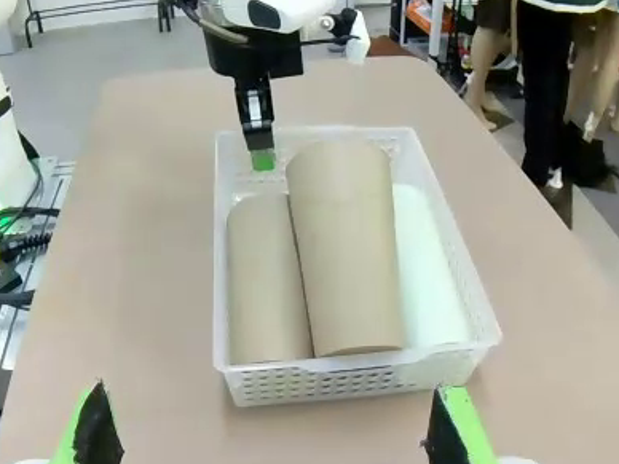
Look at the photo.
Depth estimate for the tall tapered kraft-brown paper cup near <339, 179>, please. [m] 0.423m
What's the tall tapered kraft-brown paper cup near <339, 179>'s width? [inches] 2.8in
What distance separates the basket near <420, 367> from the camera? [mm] 411mm
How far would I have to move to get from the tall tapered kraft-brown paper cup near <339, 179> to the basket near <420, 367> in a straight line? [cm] 15.2cm
